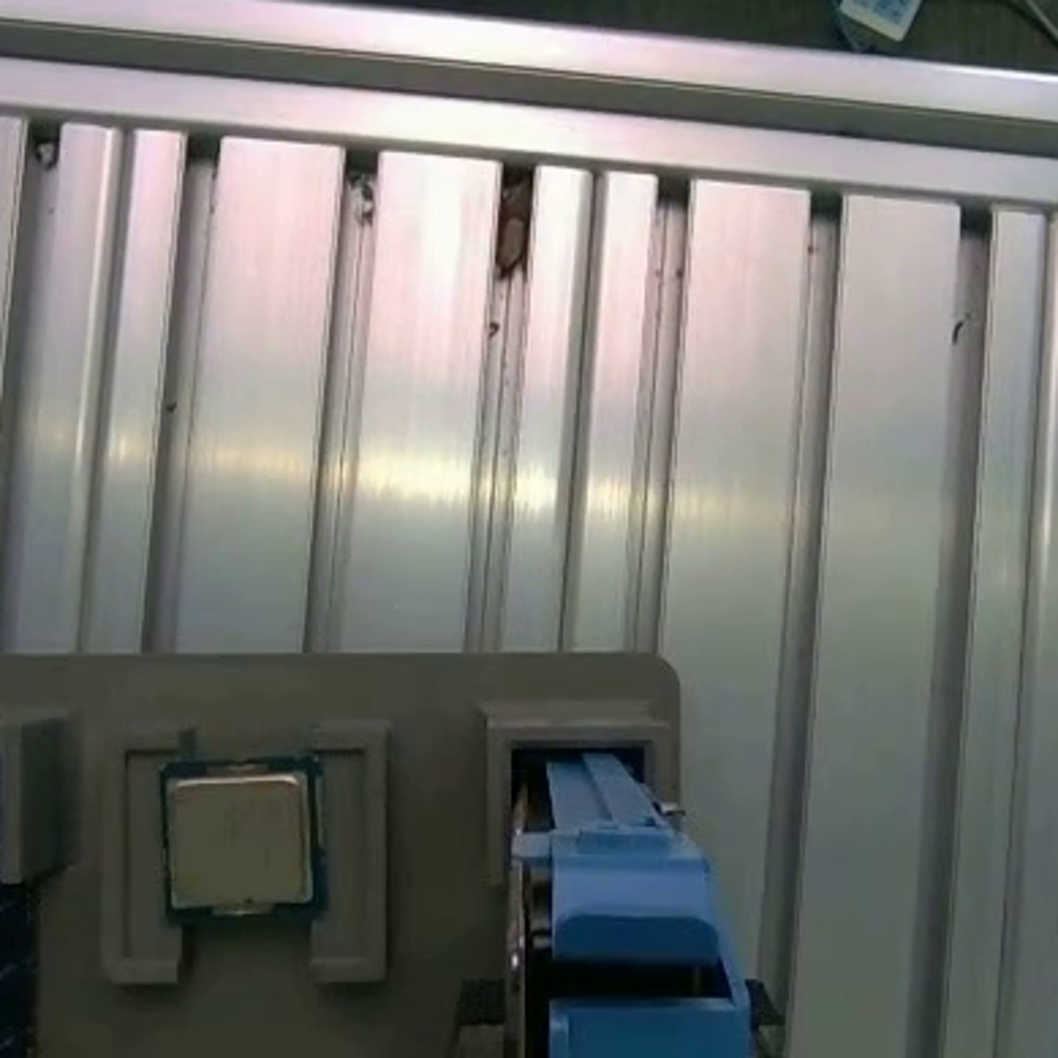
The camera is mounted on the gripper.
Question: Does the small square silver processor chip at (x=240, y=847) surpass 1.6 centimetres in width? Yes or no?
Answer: Yes.

